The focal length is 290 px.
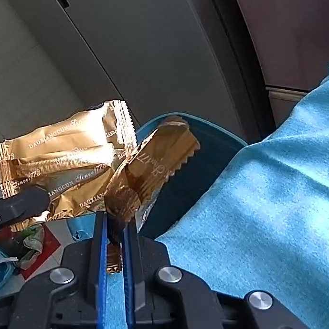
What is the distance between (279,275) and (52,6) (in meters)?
1.05

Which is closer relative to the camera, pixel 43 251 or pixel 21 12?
pixel 21 12

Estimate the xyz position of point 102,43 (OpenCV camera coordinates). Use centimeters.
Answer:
(-19.1, -39.2, 88.0)

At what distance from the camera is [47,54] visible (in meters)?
1.25

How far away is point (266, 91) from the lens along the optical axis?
0.75m

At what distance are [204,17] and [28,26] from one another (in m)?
0.95

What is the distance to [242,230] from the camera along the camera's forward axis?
16.9cm

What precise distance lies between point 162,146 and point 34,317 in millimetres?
66

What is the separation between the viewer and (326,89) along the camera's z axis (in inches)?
8.07

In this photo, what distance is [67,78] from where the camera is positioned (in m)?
1.32

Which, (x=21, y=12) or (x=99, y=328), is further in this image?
(x=21, y=12)

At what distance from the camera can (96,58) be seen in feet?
3.23

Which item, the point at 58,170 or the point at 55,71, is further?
the point at 55,71

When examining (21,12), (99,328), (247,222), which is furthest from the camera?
(21,12)

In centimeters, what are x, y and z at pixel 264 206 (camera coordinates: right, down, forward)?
(6.2, 2.6, 17.3)

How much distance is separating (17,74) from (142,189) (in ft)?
4.38

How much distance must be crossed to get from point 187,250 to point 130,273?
0.329 feet

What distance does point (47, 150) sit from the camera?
174mm

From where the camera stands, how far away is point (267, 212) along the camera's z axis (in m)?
0.17

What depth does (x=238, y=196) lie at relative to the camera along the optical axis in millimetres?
188

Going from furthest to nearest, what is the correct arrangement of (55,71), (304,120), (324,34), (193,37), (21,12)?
(55,71) → (21,12) → (193,37) → (324,34) → (304,120)

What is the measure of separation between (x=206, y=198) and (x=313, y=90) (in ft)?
0.41

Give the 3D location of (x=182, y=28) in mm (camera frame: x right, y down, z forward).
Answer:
(50, -305, 616)
